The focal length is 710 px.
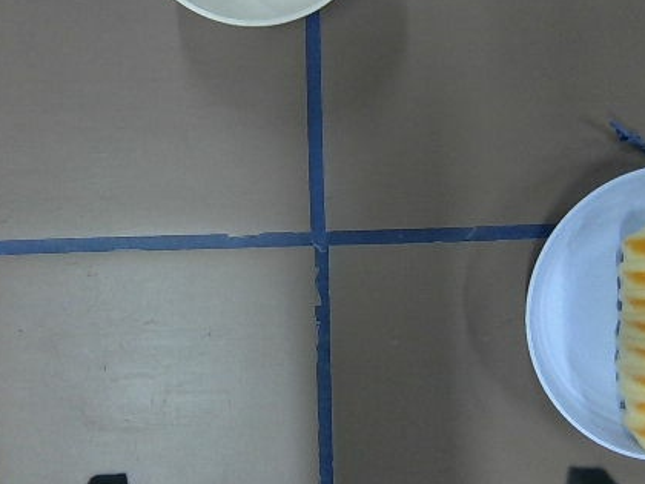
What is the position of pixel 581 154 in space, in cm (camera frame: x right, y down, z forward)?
(17.7, -6.0, 49.7)

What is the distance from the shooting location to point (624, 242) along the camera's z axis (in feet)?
1.610

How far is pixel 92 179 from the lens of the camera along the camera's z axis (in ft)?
1.569

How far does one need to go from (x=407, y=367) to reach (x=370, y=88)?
0.640ft

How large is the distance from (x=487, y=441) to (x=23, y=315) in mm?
335

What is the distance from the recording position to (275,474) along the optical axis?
1.651ft

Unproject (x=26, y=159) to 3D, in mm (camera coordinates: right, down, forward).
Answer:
(-201, -56, 474)

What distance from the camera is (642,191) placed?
488 millimetres

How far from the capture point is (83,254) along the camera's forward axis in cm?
48.2

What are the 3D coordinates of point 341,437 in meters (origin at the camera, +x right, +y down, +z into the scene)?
(0.013, 0.137, 0.504)

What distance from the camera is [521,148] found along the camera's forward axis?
0.494 meters

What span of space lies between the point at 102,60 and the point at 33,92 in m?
0.052

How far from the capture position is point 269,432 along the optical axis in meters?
0.501

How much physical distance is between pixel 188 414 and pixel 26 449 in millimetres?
116

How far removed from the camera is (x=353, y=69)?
0.483m

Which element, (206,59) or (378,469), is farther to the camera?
(378,469)

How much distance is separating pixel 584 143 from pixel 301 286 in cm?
21.7

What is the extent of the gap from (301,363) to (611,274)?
0.733 feet

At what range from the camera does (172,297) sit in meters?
0.488
